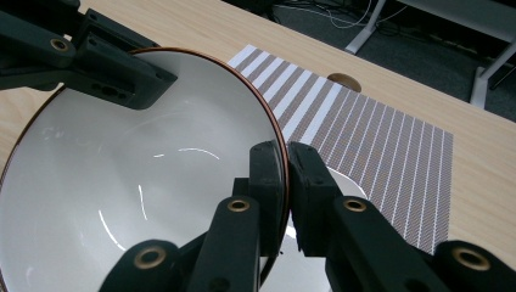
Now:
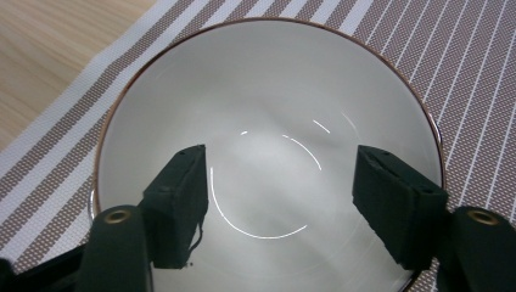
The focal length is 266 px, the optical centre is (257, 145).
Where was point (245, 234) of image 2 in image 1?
hidden
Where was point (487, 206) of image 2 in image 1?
hidden
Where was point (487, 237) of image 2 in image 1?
on the gripper
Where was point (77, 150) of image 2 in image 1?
hidden
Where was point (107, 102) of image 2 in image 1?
hidden
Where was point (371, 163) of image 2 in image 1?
on the gripper
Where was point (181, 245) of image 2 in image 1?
on the gripper
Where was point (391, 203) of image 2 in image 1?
on the gripper
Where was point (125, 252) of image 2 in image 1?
on the gripper
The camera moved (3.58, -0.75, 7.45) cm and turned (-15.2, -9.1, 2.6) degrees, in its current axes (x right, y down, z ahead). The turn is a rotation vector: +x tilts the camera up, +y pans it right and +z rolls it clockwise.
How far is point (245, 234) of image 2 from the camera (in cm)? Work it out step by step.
Same point in image 1: hidden, so can't triangulate
Estimated depth ≈ 14.2 cm
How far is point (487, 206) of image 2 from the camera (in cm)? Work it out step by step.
Same point in image 1: hidden, so can't triangulate
Estimated depth ≈ 14.5 cm
